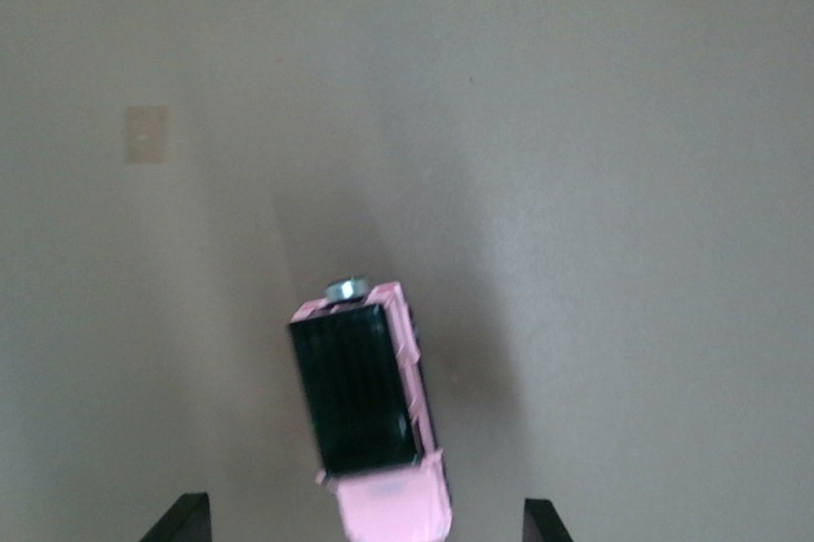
- range to the jeep at column 364, row 399: 0.197 meters
- gripper lateral delta to the jeep at column 364, row 399: left by 0.005 meters
